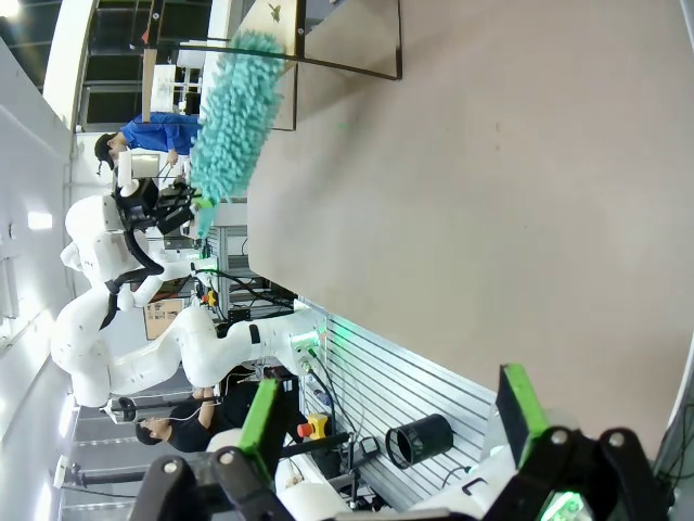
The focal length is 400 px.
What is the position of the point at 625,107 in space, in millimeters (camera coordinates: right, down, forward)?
(237, -136, 248)

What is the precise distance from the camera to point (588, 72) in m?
0.271

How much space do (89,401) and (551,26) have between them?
3.371 feet

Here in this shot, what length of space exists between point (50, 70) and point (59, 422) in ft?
14.890

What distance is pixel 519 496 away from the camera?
7.1 cm

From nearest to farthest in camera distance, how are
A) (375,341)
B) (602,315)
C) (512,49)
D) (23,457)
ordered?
(602,315)
(512,49)
(375,341)
(23,457)

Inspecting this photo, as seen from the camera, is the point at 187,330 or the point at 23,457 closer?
the point at 187,330

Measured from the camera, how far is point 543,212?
34.1cm

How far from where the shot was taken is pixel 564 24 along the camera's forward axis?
0.278m

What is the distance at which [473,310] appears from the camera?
43.5 cm

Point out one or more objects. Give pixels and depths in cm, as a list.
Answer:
- duster (234, 109): 45.0 cm

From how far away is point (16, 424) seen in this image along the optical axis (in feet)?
8.664

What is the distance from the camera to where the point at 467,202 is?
1.405ft

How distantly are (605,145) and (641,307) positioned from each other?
0.455 ft

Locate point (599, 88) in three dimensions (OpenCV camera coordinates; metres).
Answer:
(0.225, -0.159, 0.265)

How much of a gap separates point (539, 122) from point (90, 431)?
5.893 metres

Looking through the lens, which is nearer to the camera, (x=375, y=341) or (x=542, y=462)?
(x=542, y=462)

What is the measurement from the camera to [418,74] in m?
0.476
